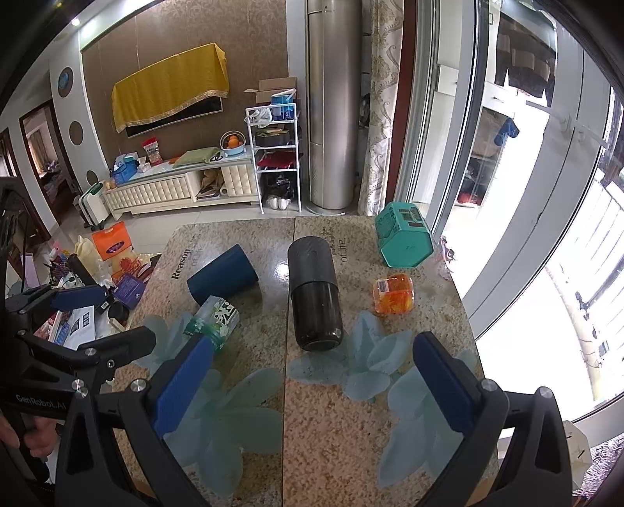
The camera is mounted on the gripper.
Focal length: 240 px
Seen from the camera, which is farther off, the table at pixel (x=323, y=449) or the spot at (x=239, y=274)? The spot at (x=239, y=274)
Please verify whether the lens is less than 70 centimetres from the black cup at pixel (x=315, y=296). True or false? True
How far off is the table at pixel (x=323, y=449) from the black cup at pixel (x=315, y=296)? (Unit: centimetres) 21.8 centimetres
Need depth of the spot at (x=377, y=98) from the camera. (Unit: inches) 43.4 inches
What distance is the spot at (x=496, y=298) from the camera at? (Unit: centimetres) 62.1 centimetres
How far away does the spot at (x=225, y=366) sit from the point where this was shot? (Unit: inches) 13.0 inches
